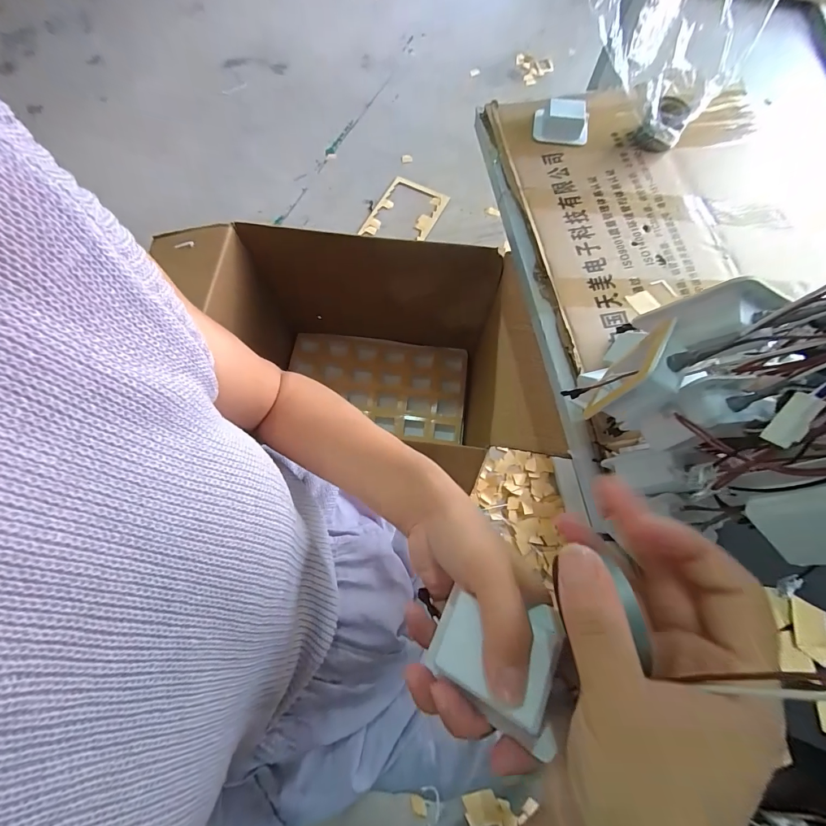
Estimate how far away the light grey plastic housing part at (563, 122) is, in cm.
55.6
